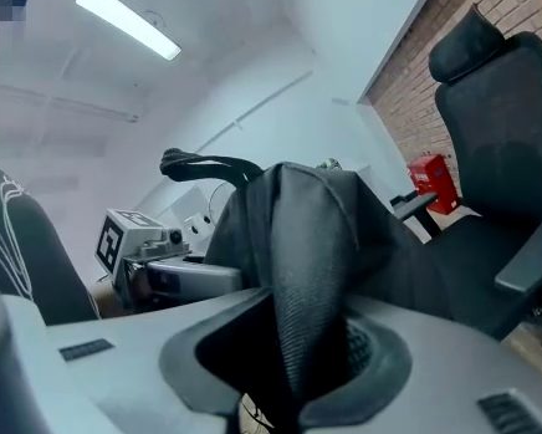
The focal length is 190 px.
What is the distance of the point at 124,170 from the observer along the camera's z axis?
316.5cm

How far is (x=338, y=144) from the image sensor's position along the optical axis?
2.13 metres

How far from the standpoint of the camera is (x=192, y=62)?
2.13 m

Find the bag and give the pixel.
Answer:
(311, 254)

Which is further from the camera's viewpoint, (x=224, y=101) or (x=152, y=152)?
(x=152, y=152)

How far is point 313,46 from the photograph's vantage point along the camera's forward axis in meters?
1.80

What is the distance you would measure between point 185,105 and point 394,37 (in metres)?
2.89

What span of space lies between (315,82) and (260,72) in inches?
31.37

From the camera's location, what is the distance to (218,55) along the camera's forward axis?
2.19 meters

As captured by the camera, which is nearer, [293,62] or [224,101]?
[293,62]

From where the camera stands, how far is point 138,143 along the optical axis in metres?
2.93

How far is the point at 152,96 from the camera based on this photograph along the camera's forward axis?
2628 mm

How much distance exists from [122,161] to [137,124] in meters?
0.79

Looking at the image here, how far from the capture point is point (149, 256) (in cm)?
22.3

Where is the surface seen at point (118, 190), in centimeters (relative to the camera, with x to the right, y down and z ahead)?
(-314.1, -43.9, 334.2)

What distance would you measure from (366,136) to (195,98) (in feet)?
8.39

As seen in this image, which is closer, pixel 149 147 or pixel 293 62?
pixel 293 62

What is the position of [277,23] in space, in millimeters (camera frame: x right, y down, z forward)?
(15, -2784, 1882)
